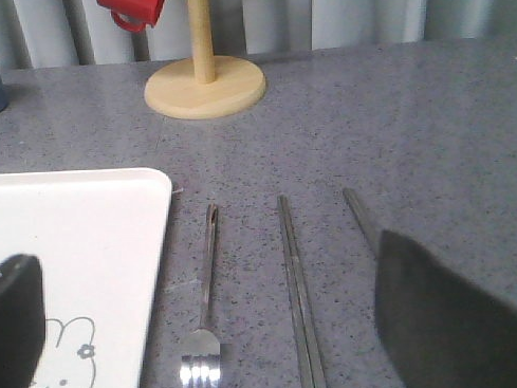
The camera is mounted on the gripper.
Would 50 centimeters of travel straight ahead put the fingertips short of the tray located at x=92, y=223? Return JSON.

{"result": false}

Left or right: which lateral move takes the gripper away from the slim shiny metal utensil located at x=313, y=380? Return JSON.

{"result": "left"}

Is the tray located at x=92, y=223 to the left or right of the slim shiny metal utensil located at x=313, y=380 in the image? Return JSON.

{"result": "left"}

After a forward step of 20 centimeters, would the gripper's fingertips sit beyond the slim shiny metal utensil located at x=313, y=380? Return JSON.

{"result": true}

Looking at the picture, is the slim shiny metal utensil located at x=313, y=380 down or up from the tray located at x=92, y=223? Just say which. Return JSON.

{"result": "down"}

